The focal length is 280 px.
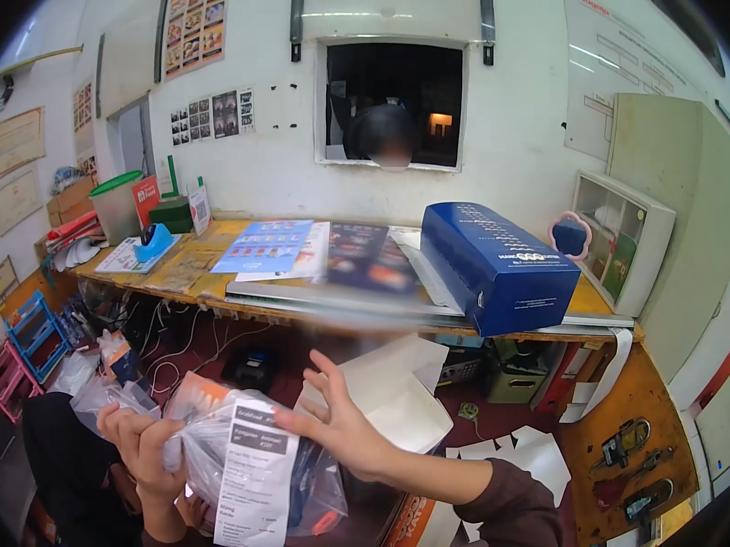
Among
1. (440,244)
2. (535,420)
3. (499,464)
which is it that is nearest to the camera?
(499,464)

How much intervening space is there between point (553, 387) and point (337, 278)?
71.6 centimetres

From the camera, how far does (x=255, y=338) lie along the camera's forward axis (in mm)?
890

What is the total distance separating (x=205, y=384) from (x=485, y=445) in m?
0.748

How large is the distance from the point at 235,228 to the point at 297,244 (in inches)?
10.55

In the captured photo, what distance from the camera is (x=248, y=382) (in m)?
0.754

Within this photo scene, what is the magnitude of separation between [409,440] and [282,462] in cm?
32.5

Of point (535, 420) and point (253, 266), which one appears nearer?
point (253, 266)

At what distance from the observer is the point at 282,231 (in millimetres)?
768

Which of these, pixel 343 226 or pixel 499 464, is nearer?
pixel 499 464

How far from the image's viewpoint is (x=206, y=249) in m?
0.698

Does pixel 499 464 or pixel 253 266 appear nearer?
pixel 499 464

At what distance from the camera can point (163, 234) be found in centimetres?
69.3

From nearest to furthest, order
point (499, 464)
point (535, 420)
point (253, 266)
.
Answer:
point (499, 464) < point (253, 266) < point (535, 420)

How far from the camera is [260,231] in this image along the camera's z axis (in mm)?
772

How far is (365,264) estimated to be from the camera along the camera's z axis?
0.613 meters

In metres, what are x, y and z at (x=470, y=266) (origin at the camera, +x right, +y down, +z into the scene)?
(0.159, -0.012, 0.405)

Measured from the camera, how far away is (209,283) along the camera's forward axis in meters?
0.555

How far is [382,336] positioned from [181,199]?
87.9 centimetres

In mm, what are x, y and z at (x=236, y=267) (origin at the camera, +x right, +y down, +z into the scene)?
(-300, -16, 606)

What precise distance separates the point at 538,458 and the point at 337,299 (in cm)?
72.0

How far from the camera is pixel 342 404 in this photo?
0.230m

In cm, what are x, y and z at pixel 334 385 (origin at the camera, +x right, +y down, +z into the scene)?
(-2.9, 10.8, 25.3)
